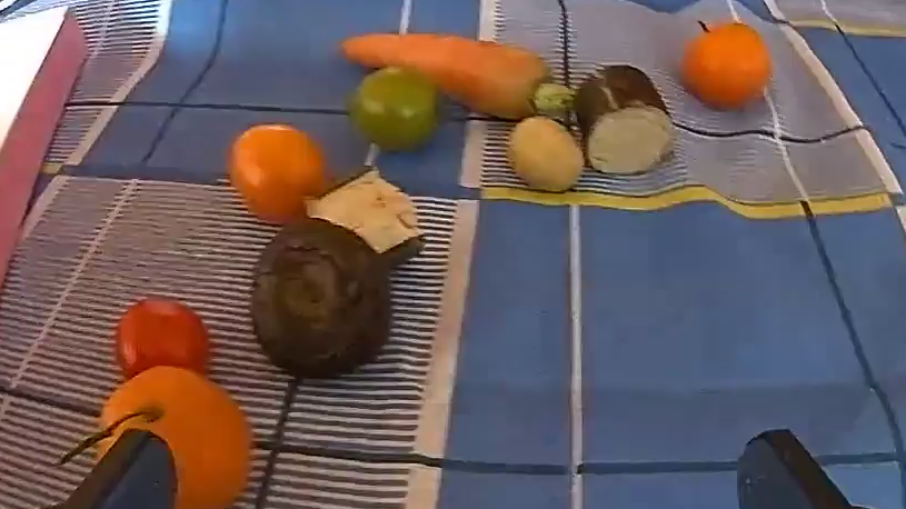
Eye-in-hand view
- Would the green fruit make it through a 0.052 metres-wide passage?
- yes
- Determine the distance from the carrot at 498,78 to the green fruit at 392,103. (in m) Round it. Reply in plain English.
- Measured in 3D, the distance from the carrot at 498,78 to the green fruit at 392,103 is 0.04 metres.
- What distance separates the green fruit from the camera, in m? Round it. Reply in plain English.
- Looking through the camera, the green fruit is about 0.26 metres away.
